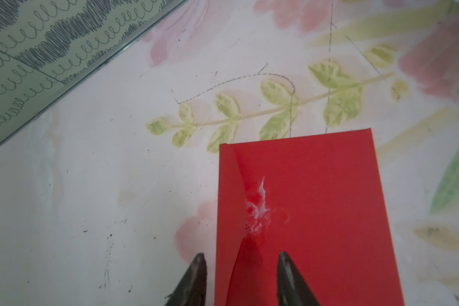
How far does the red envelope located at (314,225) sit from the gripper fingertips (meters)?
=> 0.058 m away.
